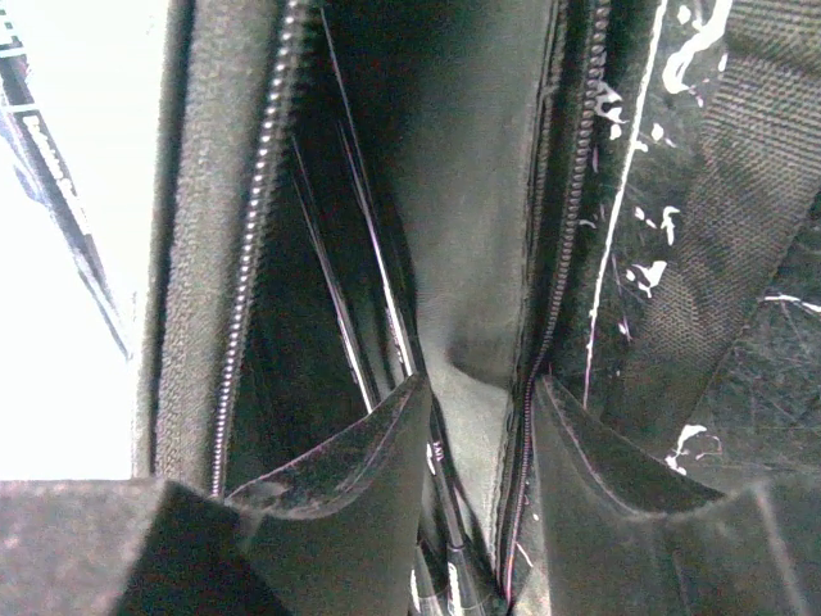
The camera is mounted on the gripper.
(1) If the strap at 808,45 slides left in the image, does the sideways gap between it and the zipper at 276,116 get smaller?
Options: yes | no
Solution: yes
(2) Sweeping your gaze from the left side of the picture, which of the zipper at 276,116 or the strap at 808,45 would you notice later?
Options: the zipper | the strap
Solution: the strap
